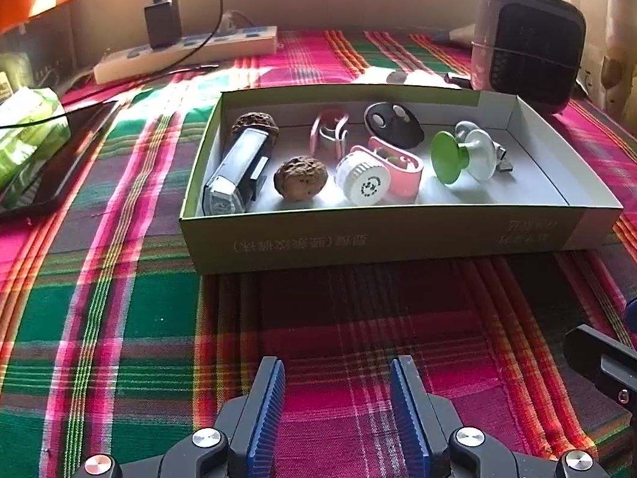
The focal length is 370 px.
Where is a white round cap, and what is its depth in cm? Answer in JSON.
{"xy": [361, 177], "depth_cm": 18.6}
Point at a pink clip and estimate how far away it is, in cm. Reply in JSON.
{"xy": [404, 166], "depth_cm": 21.3}
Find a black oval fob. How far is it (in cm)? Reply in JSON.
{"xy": [391, 123], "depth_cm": 23.7}
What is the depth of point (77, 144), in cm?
25.4
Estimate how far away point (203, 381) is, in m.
0.14
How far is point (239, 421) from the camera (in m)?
0.09
